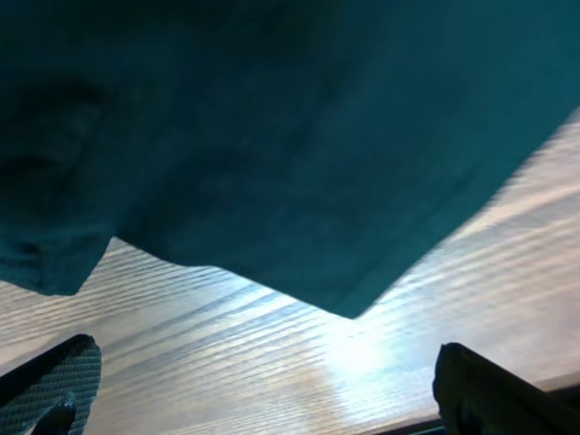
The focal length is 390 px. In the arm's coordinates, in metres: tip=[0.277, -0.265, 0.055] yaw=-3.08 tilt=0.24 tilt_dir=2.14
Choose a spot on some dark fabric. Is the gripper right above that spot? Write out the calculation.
Dark fabric: at (277, 138)
Going straight down, the gripper lands at: (248, 204)
Offset right in the picture ≈ 0.011 m
Offset up in the picture ≈ 0.026 m
Picture right, in the arm's axes = (cos(yaw), sin(yaw)) = (cos(-3.08), sin(-3.08)) = (-0.998, -0.062)
Picture up, in the arm's axes = (-sin(yaw), cos(yaw)) = (0.062, -0.998)
Move = offset right × picture right + offset up × picture up = 0.011 × (-0.998, -0.062) + 0.026 × (0.062, -0.998) = (-0.009, -0.027) m
Target = tip + move = (0.277, -0.265) + (-0.009, -0.027) = (0.268, -0.292) m
Length of the move = √((-0.009)² + (-0.027)²) = 0.028 m
Lined up (within 0.02 m)? 0.028 ≥ 0.02, so no
